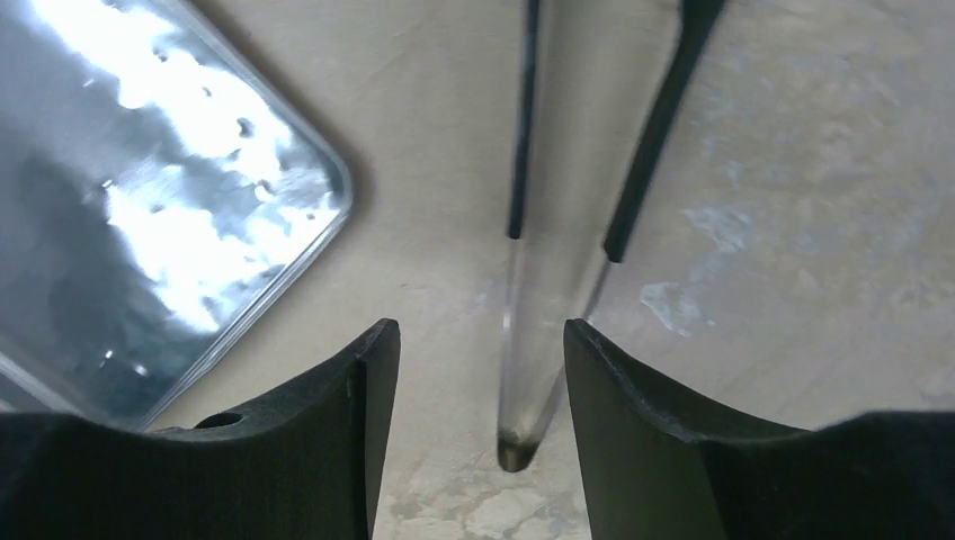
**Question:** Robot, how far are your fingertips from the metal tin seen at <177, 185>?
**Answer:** About 5.5 in

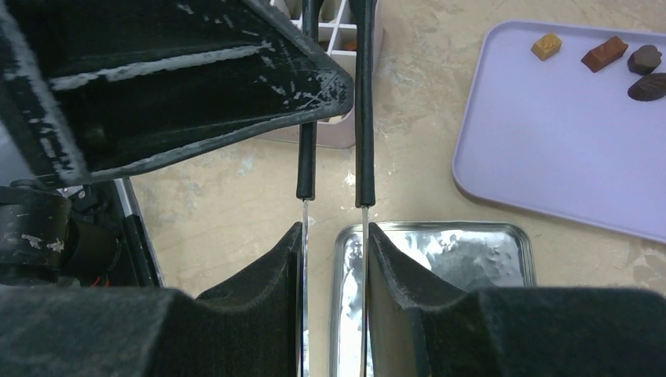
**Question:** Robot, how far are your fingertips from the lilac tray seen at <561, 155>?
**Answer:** About 11.9 in

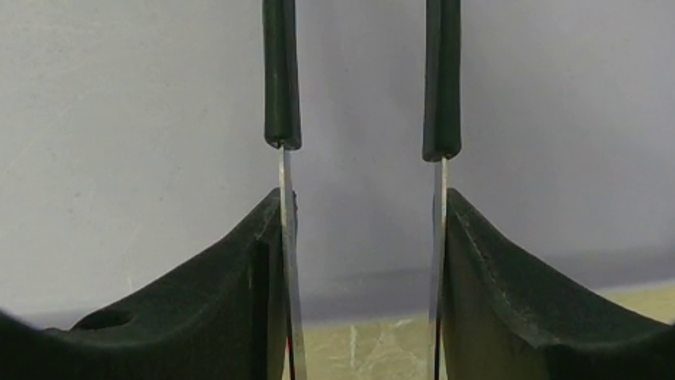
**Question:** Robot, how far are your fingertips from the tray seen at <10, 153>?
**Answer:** About 4.0 in

